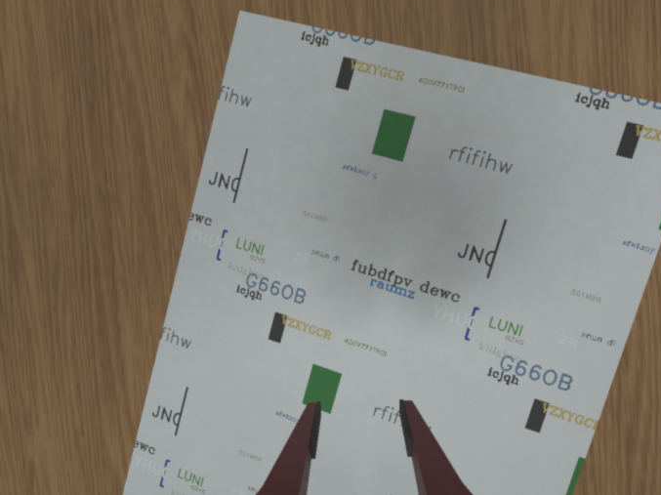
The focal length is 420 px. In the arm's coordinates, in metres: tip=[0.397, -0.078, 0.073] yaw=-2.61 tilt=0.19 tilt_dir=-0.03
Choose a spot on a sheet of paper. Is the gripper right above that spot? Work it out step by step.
Sheet of paper: pixel (403, 268)
Where the gripper would land: (375, 360)
Offset right in the picture ≈ 0.014 m
Offset up in the picture ≈ 0.044 m
Picture right, in the arm's axes = (cos(yaw), sin(yaw)) = (cos(-2.61), sin(-2.61)) = (-0.862, -0.507)
Picture up, in the arm's axes = (-sin(yaw), cos(yaw)) = (0.507, -0.862)
Move = offset right × picture right + offset up × picture up = 0.014 × (-0.862, -0.507) + 0.044 × (0.507, -0.862) = (0.010, -0.045) m
Goal = tip + move = (0.397, -0.078) + (0.010, -0.045) = (0.407, -0.123) m
Distance to move = √(0.010² + (-0.045)²) = 0.046 m
Lined up (within 0.02 m)? 0.046 ≥ 0.02, so no
